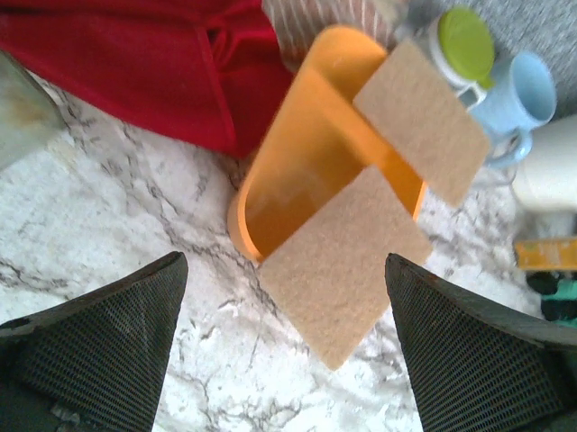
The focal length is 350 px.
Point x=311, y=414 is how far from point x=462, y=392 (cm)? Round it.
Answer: Best guess: 29 cm.
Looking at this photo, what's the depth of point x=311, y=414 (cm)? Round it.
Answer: Somewhere near 33 cm.
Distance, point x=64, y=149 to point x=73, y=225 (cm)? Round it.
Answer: 6 cm
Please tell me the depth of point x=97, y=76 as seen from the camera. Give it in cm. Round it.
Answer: About 24 cm from the camera.
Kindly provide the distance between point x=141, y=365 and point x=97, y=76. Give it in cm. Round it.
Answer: Approximately 22 cm.
